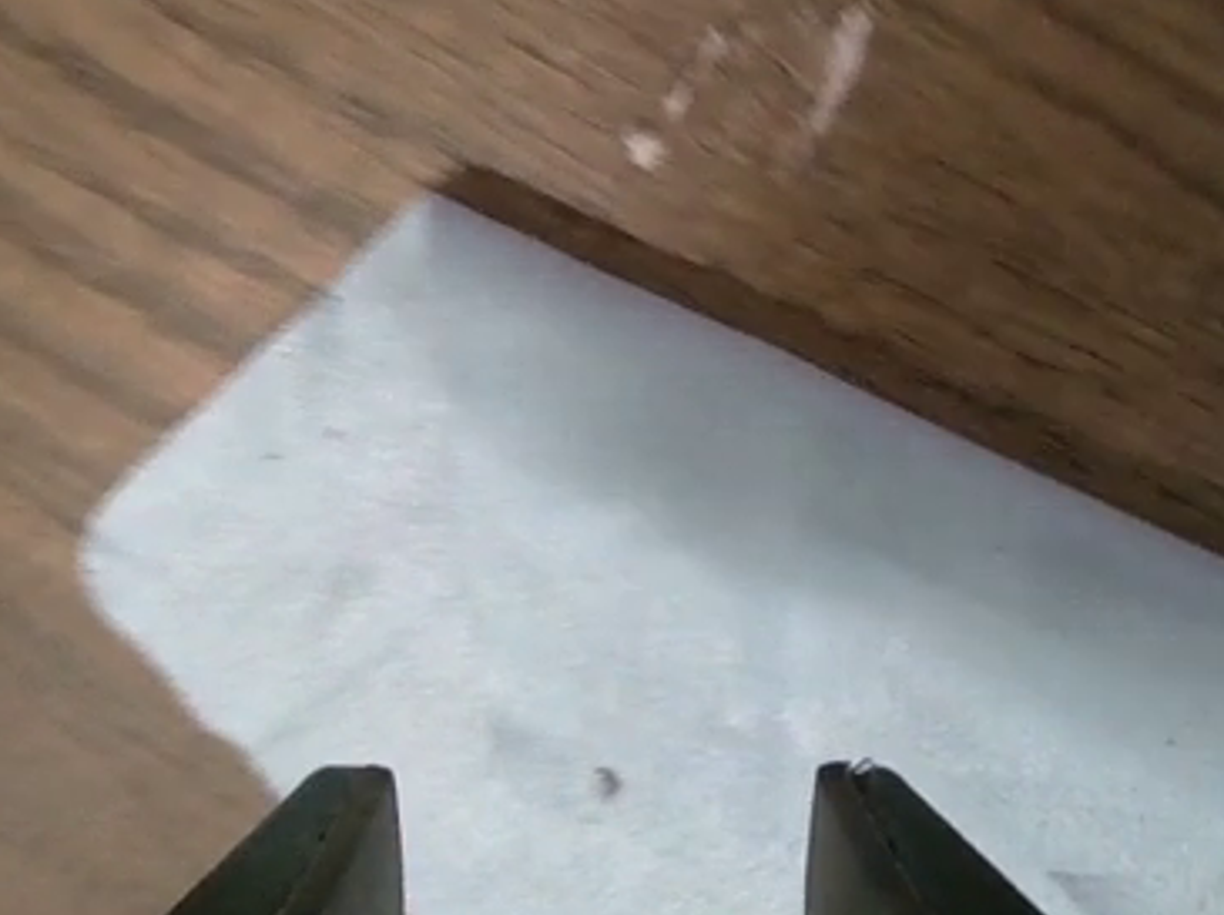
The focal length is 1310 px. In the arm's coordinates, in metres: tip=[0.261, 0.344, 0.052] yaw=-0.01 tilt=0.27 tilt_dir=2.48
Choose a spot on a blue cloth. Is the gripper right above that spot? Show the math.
Blue cloth: at (856, 608)
Where the gripper would land: (682, 622)
Offset right in the picture: about 0.017 m
Offset up in the picture: about 0.003 m
Picture right, in the arm's axes = (cos(yaw), sin(yaw)) = (cos(-0.01), sin(-0.01)) = (1.000, -0.010)
Picture up, in the arm's axes = (-sin(yaw), cos(yaw)) = (0.010, 1.000)
Move = offset right * picture right + offset up * picture up = 0.017 * (1.000, -0.010) + 0.003 * (0.010, 1.000) = (0.017, 0.003) m
Target = tip + move = (0.261, 0.344) + (0.017, 0.003) = (0.278, 0.347) m
Distance to move = sqrt(0.017^2 + 0.003^2) = 0.017 m
Lined up (within 0.02 m)? 0.017 < 0.02, so yes
